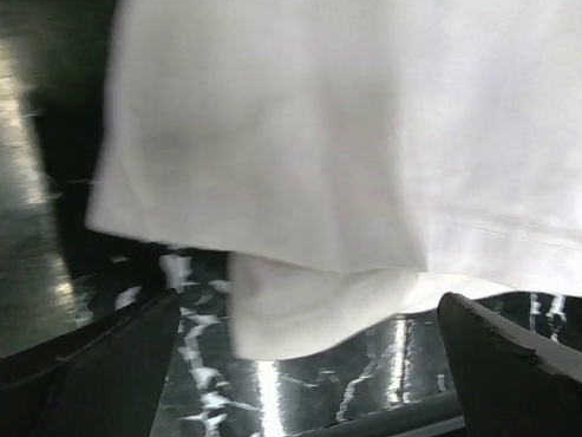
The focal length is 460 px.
Q: Depth check: which is nearer the camera, the spot at pixel (221, 160) or the spot at pixel (165, 287)?
(a) the spot at pixel (165, 287)
(b) the spot at pixel (221, 160)
A: b
Q: distance camera the spot at pixel (403, 193)
(a) 3.5 centimetres
(b) 7.1 centimetres
(c) 1.8 centimetres
(d) 14.4 centimetres
A: d
Q: What's the distance to the spot at pixel (363, 203) from the camera position?
(a) 13.9 centimetres
(b) 7.0 centimetres
(c) 27.8 centimetres
A: a
Q: So how far away from us is the spot at pixel (403, 400) in this picture?
(a) 11.6 centimetres
(b) 20.2 centimetres
A: b
Q: Please report the distance between the lens and the spot at pixel (92, 278).
(a) 9.3 centimetres
(b) 14.4 centimetres
A: b
